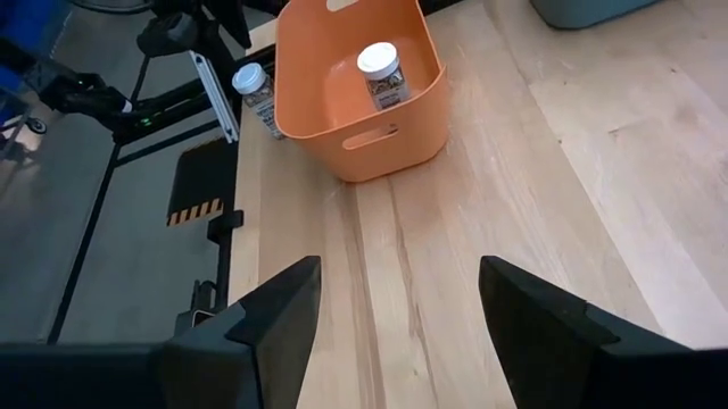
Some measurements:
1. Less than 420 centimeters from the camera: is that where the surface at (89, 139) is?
yes
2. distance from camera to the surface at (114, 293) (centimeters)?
179.2
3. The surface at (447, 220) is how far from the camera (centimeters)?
39.7
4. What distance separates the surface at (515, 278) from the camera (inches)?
3.4
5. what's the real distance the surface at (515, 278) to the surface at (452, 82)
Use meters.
0.448
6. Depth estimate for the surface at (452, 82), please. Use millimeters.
488
